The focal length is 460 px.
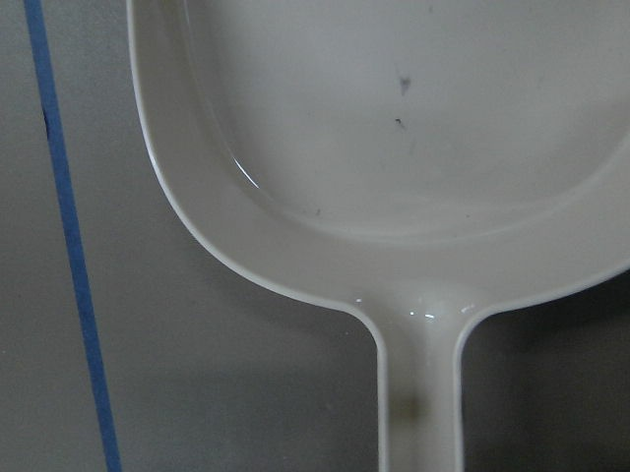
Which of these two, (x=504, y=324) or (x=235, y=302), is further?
(x=235, y=302)

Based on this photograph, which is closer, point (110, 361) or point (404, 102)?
point (404, 102)

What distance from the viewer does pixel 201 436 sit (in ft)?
0.854

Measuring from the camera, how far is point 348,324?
232 mm

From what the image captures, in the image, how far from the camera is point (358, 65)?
0.208m

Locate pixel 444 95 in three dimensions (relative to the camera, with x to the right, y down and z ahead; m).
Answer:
(0.057, -0.063, 0.203)

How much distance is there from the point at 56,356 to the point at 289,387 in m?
0.141

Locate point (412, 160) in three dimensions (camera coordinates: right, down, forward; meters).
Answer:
(0.045, -0.036, 0.209)

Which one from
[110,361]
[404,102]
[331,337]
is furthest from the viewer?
[110,361]

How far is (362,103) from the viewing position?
0.210 metres

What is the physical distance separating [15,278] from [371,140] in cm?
21.8

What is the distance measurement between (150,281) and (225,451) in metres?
0.105

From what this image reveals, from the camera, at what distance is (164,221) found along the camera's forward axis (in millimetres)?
240

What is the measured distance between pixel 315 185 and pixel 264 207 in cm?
2.8

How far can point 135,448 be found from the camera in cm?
27.0

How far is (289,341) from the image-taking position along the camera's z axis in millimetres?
240

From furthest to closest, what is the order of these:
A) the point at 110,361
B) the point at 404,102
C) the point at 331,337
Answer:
the point at 110,361 > the point at 331,337 > the point at 404,102

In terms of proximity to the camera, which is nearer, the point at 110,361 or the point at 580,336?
the point at 580,336

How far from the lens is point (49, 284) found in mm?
261

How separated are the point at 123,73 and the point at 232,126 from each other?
63 mm

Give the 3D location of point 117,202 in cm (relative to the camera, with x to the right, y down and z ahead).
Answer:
(-10.5, -2.0, 24.4)

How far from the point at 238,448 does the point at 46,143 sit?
0.198 meters

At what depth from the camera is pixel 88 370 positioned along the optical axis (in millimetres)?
267
